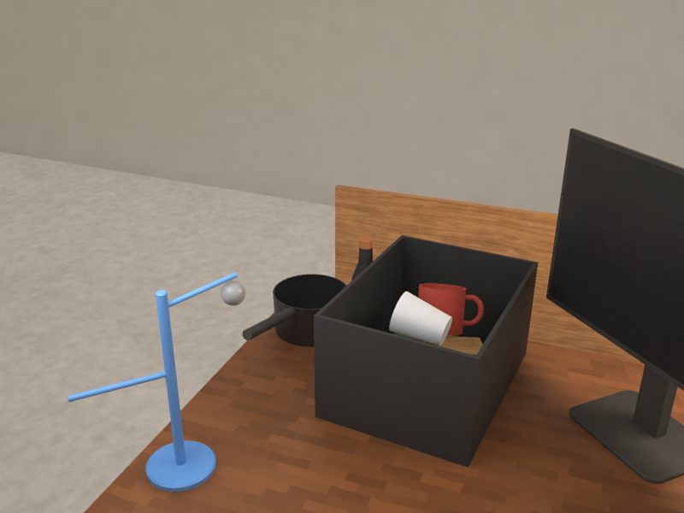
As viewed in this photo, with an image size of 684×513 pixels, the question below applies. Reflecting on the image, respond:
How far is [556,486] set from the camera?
47.14 inches

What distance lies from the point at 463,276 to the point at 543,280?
17.38 inches

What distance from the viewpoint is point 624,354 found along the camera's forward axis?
1.899m

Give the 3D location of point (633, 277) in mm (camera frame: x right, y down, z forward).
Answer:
(509, 37, 1259)

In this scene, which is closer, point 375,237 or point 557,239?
point 557,239

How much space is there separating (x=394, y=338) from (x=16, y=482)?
1.887 m

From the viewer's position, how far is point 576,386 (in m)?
1.453

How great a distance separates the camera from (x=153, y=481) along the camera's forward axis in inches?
46.75

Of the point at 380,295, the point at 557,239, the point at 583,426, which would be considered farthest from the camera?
the point at 380,295

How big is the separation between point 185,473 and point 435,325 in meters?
0.501

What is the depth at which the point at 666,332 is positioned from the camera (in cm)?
121.3

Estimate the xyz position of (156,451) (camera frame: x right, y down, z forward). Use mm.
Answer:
(-322, 338, 1250)

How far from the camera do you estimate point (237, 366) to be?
1.513 m

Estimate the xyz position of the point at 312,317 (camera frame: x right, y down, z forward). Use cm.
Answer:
(-6.3, 13.1, 154.9)

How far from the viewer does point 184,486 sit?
1178 mm

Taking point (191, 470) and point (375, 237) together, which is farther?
point (375, 237)

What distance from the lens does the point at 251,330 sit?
55.45 inches

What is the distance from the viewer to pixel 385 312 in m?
1.570

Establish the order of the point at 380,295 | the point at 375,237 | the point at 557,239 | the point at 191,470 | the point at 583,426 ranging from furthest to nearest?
the point at 375,237, the point at 380,295, the point at 557,239, the point at 583,426, the point at 191,470

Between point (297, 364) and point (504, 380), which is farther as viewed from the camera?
point (297, 364)

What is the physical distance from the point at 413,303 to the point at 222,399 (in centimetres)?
42.1

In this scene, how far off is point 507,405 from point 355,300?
1.173 feet
